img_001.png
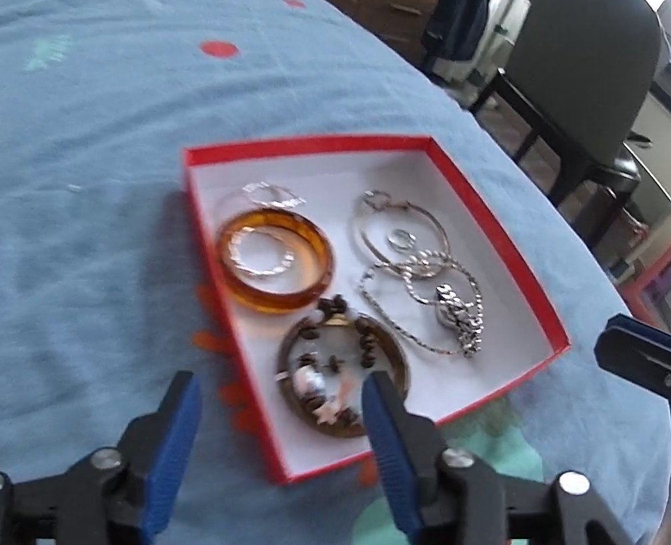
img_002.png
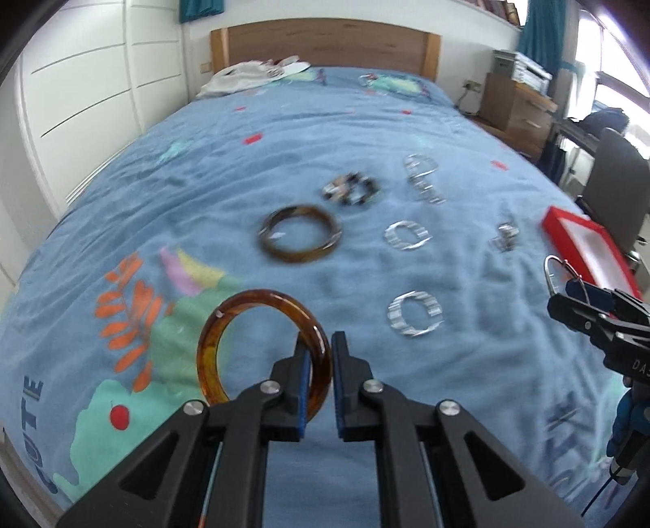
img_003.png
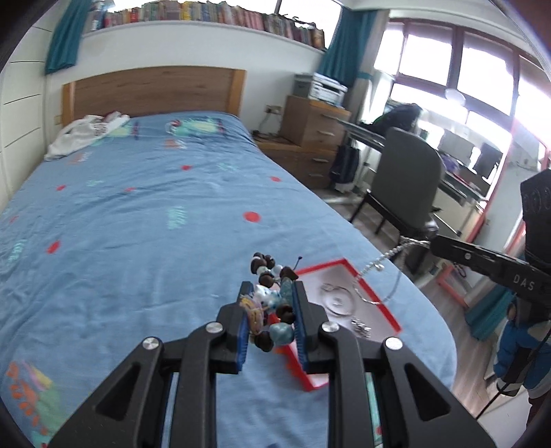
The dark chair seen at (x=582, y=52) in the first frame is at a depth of 734mm.
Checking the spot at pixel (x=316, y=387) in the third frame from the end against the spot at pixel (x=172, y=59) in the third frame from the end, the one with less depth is the spot at pixel (x=316, y=387) in the third frame from the end.
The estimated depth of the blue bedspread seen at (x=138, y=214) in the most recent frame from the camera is 471mm.
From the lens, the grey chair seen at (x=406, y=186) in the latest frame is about 904mm away.
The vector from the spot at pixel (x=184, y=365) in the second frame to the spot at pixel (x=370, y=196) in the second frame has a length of 260mm.
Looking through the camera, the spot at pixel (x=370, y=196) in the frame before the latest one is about 283mm away.
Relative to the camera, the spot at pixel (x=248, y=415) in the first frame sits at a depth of 191mm.
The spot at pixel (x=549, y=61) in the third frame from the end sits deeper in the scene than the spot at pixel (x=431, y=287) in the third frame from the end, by 553mm.
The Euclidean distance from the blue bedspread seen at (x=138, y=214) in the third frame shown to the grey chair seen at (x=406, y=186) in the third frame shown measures 1137mm.
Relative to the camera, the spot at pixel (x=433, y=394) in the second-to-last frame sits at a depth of 146mm.
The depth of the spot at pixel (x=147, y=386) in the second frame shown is 145mm.
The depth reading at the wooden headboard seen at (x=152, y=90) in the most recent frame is 1139mm.
